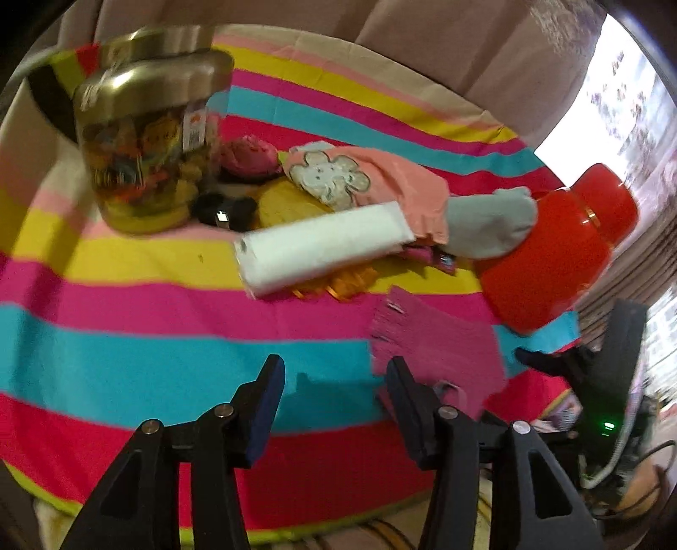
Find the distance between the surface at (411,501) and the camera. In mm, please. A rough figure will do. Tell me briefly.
Somewhere near 134 mm.
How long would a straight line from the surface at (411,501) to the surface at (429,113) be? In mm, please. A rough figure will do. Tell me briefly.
Approximately 616 mm.
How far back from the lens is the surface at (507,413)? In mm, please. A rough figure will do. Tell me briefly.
197 mm or so.
